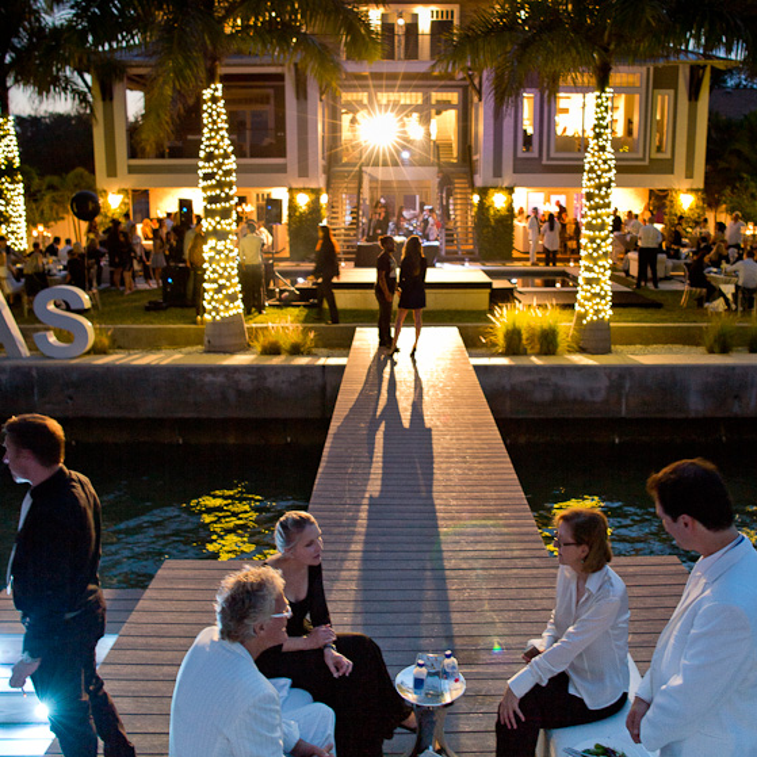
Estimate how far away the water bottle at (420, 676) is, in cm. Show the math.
Endpoints: (420, 654), (420, 694)
Physical span ≈ 14.9 cm
Span in the image = 694 - 654 = 40 px
Focal length ≈ 850 px
Depth = focal length * physical span / span in the image = 850 * 14.9 / 40 = 316.6 cm
